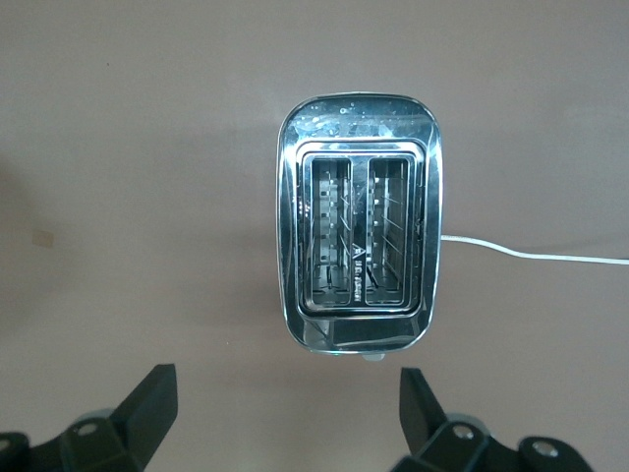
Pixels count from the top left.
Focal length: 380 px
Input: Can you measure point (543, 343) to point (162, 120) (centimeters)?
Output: It's about 64.5 cm.
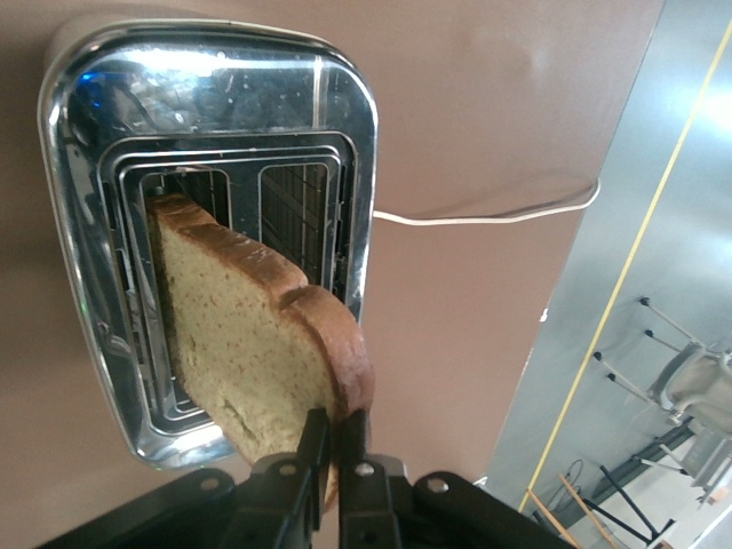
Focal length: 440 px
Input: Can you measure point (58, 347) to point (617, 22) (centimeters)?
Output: It's about 72.5 cm.
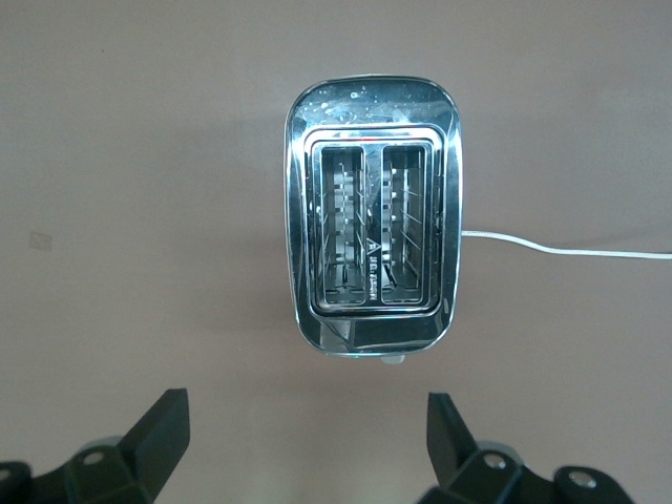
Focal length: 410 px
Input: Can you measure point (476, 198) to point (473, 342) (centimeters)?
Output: It's about 20.3 cm.
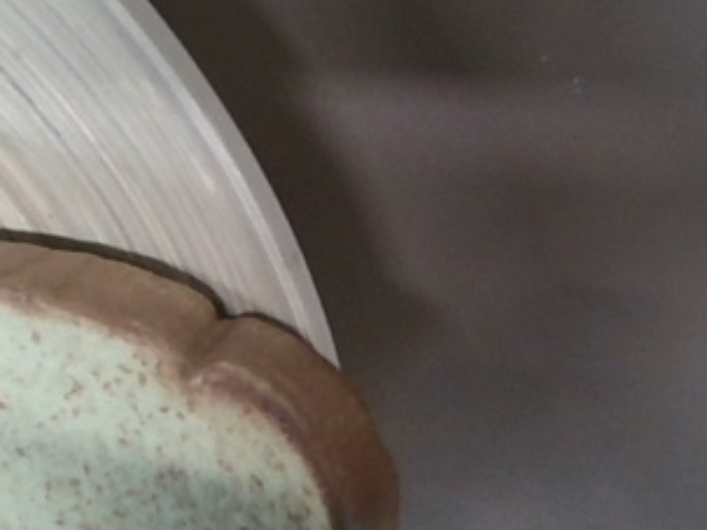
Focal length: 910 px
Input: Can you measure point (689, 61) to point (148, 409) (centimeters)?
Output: It's about 11.7 cm.
